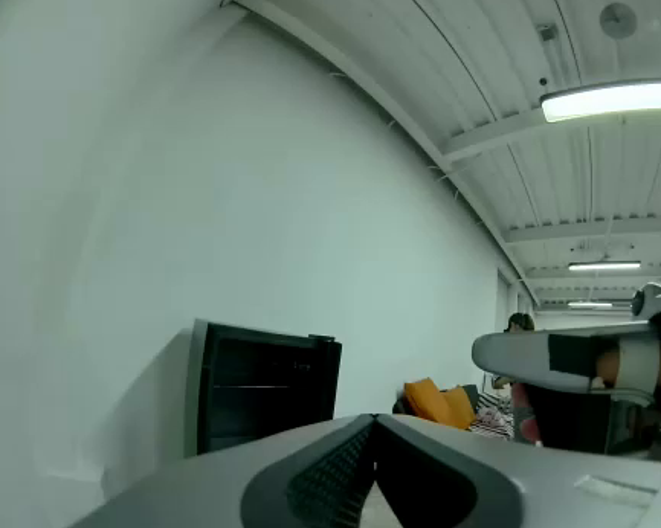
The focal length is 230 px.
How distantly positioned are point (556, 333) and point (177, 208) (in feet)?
3.76

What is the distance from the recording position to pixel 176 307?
2.813ft

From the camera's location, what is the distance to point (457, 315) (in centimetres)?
205.3

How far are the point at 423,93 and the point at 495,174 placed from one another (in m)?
1.20

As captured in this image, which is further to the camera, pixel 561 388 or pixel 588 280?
pixel 588 280

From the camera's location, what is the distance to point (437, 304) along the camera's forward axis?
1.85m

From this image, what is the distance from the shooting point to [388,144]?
175.4 centimetres

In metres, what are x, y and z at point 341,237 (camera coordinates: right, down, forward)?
(0.060, -0.157, 1.366)

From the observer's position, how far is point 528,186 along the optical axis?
1988mm

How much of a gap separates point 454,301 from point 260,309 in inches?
72.01

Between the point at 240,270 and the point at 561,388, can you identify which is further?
the point at 240,270

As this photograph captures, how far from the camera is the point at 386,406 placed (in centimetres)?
135.2

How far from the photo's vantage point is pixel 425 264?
1.82m

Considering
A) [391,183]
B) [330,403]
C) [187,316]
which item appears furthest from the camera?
[391,183]

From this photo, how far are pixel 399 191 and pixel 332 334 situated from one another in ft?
3.96

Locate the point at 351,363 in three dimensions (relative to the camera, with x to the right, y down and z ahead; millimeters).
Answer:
(111, 583, 1263)

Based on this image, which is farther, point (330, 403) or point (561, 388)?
point (330, 403)

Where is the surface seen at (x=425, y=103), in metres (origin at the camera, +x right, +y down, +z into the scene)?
(0.695, -1.354, 1.647)

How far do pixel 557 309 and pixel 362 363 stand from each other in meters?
5.92

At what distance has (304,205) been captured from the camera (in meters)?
1.25

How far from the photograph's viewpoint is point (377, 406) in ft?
4.29

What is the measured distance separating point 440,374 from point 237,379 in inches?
68.66

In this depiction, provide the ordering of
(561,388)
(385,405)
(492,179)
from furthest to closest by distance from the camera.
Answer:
(492,179)
(385,405)
(561,388)
